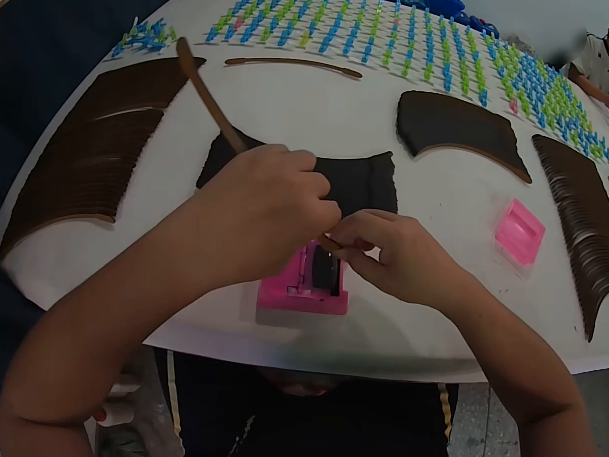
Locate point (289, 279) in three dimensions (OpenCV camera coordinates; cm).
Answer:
(-1.8, 6.1, 36.6)

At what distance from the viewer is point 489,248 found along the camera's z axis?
44.6 cm

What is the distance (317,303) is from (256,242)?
19.1 centimetres

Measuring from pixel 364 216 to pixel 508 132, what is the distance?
0.546 metres

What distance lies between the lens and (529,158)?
1.812 ft

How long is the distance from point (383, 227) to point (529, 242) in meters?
0.374

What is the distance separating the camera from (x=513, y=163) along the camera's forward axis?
53.3 centimetres

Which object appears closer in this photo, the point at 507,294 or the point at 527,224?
the point at 507,294

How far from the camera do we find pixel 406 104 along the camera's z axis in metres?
0.579

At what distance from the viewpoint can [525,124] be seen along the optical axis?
0.613m

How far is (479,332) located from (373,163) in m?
0.320

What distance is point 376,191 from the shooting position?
1.558 feet

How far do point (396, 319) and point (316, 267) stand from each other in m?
0.132

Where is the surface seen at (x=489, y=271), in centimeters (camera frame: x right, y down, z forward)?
(29.6, 6.4, 42.9)

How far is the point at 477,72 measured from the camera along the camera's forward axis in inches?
26.94

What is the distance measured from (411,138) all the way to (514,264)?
29.1cm

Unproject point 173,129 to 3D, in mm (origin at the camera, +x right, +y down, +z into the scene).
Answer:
(-237, -181, 505)

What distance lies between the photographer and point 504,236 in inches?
17.88

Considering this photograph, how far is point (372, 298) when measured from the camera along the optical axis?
40.3 centimetres
